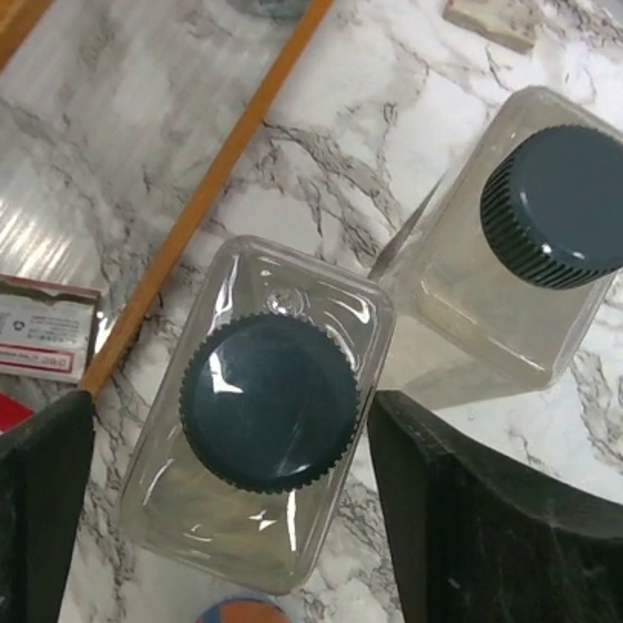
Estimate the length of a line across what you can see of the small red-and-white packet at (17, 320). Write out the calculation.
True size: about 4.4 cm
Opposite edges: (7, 373), (25, 278)
Apparent size = sqrt((25 - 7)^2 + (373 - 278)^2) = 97 px
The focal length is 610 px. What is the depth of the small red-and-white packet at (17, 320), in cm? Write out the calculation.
Depth = focal length * true size / apparent size = 610 * 4.4 / 97 = 27.7 cm
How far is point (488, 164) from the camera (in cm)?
14.8
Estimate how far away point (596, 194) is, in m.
0.130
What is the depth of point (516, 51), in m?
0.348
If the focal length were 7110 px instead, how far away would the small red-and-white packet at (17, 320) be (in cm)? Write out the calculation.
Depth = focal length * true size / apparent size = 7110 * 4.4 / 97 = 322.5 cm
